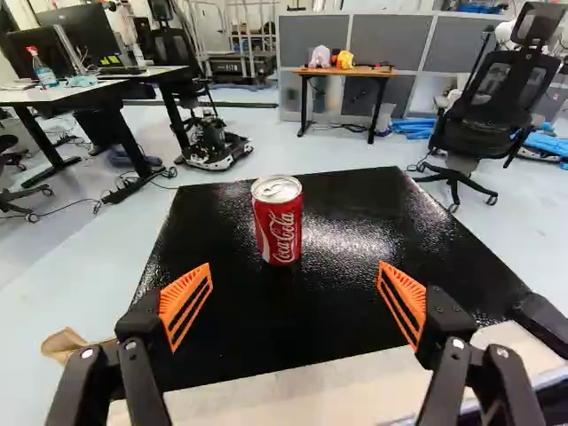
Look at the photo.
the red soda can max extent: 11.2 centimetres
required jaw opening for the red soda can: 5.4 centimetres
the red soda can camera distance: 23.7 centimetres
